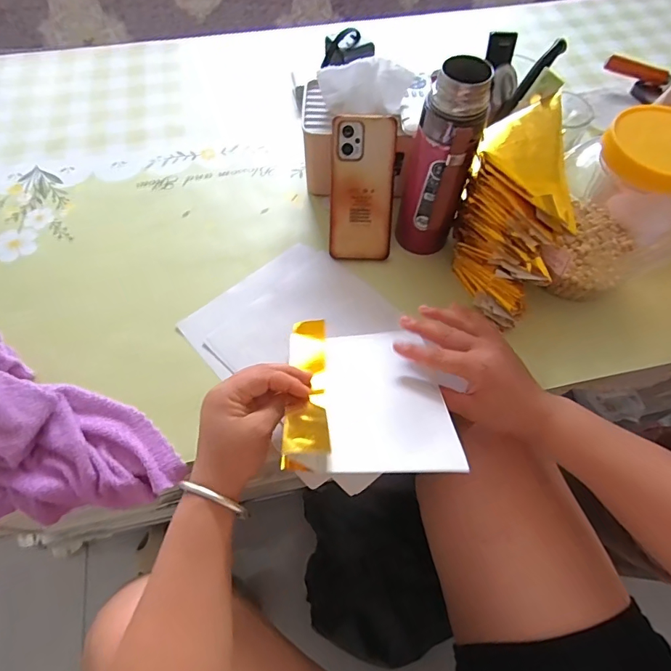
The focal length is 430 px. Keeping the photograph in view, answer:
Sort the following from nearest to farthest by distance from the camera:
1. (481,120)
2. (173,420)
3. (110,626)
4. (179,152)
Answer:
(110,626), (481,120), (173,420), (179,152)

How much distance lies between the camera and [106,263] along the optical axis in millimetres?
545

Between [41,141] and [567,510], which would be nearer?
[567,510]

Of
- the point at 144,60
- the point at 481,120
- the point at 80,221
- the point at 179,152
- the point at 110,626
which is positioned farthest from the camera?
the point at 144,60

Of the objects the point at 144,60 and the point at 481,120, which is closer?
the point at 481,120

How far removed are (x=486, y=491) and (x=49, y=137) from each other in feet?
2.517

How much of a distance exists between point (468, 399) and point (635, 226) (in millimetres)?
294

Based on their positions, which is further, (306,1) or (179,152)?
(306,1)

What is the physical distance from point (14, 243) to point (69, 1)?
2.873 ft

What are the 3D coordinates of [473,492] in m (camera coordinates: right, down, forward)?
(0.136, 0.155, 0.424)

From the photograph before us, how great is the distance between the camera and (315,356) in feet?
1.445

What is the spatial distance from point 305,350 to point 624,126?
360 millimetres

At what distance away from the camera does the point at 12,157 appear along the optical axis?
24.95 inches

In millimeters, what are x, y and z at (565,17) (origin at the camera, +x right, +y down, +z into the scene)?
(430, -596, 807)

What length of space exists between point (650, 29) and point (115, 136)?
0.969m

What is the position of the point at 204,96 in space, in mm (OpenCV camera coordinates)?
(-218, -397, 716)

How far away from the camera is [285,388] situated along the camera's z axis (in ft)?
1.274

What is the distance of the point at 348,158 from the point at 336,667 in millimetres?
744

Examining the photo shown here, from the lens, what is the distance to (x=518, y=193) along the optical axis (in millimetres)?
398

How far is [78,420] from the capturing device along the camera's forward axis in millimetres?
432

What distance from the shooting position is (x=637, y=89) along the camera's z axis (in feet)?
2.310

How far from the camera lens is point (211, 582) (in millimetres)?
331

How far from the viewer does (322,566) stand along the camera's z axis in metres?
0.720
